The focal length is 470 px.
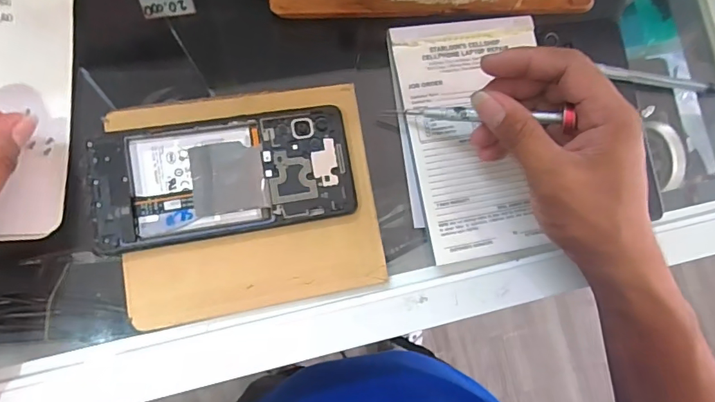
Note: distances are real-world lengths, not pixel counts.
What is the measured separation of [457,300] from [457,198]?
6.8 cm

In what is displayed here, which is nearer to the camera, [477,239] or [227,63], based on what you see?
[477,239]

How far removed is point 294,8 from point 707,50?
0.319 metres

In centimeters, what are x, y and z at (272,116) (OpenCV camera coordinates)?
(-5.4, -5.4, 30.7)

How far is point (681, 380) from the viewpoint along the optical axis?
26.4 centimetres

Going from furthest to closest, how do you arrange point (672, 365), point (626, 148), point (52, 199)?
point (52, 199) → point (672, 365) → point (626, 148)

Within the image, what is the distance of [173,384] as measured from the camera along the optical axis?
0.295 metres

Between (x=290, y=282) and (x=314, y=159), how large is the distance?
8.0cm

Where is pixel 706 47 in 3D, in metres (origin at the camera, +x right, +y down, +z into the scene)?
(0.276, -0.122, 0.347)

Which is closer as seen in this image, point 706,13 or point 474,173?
point 474,173

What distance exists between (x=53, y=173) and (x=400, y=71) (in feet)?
0.738

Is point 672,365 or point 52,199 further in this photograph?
point 52,199

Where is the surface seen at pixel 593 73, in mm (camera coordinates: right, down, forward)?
(130, -70, 247)

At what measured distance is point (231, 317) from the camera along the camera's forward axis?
30.1cm

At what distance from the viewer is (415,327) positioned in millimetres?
300

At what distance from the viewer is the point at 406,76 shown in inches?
12.51

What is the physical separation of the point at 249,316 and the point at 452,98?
7.69 inches

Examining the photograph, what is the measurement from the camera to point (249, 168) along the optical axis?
0.299m

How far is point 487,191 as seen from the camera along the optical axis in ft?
1.020

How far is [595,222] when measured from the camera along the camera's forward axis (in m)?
0.245

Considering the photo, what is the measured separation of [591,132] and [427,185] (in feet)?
0.346

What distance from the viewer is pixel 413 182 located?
0.314 meters

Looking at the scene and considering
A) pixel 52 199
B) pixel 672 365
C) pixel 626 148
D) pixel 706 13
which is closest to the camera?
pixel 626 148
